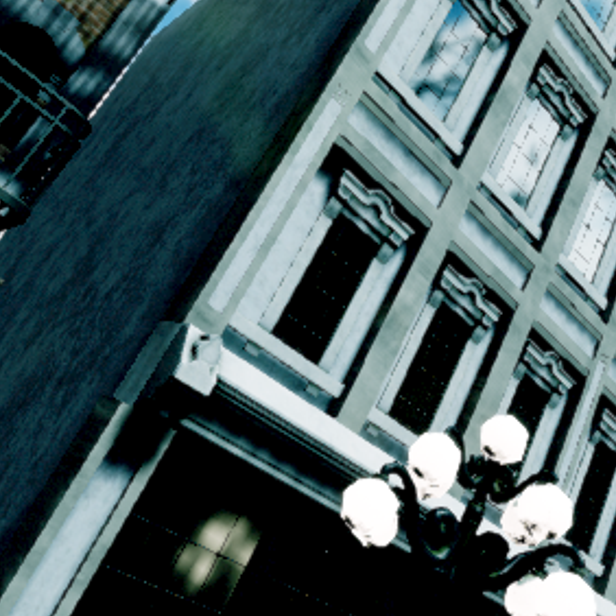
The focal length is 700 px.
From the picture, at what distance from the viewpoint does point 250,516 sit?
6320 millimetres

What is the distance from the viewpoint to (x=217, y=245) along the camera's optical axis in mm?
6183

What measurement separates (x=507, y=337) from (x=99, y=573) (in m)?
4.78

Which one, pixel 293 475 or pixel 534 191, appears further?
pixel 534 191

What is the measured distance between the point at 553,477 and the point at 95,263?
7.54m

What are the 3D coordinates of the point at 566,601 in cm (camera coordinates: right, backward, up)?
(104, -276, -116)

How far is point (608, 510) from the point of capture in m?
9.21

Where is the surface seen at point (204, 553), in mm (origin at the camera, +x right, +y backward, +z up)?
(-846, -6092, -2047)

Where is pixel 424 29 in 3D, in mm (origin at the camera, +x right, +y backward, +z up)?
(1276, -7317, 3021)

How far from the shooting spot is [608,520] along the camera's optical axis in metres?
9.27

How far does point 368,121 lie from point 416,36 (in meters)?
1.30

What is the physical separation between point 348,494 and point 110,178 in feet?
33.9

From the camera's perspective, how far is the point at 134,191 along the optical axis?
33.7 feet

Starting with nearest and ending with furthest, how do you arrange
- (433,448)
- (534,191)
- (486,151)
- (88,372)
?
(433,448), (88,372), (486,151), (534,191)

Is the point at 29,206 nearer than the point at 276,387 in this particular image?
Yes

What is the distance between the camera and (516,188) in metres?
8.18

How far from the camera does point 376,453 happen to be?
669 cm

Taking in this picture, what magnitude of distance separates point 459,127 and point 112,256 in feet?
15.0

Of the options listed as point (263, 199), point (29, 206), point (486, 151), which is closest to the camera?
point (29, 206)

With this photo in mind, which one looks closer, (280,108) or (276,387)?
(276,387)

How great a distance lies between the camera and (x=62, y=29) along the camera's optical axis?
20.4 ft

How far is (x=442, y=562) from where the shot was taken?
3.30 meters

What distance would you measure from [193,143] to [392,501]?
726cm
